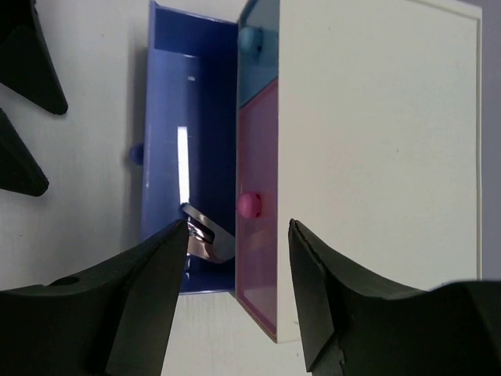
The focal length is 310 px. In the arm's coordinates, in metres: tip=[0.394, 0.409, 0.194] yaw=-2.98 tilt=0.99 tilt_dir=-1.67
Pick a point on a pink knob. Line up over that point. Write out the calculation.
Pink knob: at (249, 205)
Spot straight below the gripper: (229, 225)
Offset right in the image ≈ 0.023 m
Offset up in the image ≈ 0.010 m
Image right, in the arm's axes = (cos(yaw), sin(yaw)) = (cos(-2.98), sin(-2.98)) = (-0.987, -0.161)
Image up, in the arm's axes = (-sin(yaw), cos(yaw)) = (0.161, -0.987)
Move = offset right × image right + offset up × image up = 0.023 × (-0.987, -0.161) + 0.010 × (0.161, -0.987) = (-0.021, -0.014) m
Target = tip + move = (0.394, 0.409) + (-0.021, -0.014) = (0.373, 0.395) m
Distance to move = √((-0.021)² + (-0.014)²) = 0.025 m
Lined up to begin with (within 0.02 m)? 0.025 ≥ 0.02, so no
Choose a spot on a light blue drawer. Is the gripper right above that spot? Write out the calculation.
Light blue drawer: at (259, 66)
Spot straight below the gripper: (229, 225)
Offset right in the image ≈ 0.027 m
Offset up in the image ≈ 0.101 m
Image right, in the arm's axes = (cos(yaw), sin(yaw)) = (cos(-2.98), sin(-2.98)) = (-0.987, -0.161)
Image up, in the arm's axes = (-sin(yaw), cos(yaw)) = (0.161, -0.987)
Move = offset right × image right + offset up × image up = 0.027 × (-0.987, -0.161) + 0.101 × (0.161, -0.987) = (-0.010, -0.104) m
Target = tip + move = (0.394, 0.409) + (-0.010, -0.104) = (0.384, 0.305) m
Distance to move = √((-0.010)² + (-0.104)²) = 0.104 m
Lined up (within 0.02 m)? 0.104 ≥ 0.02, so no
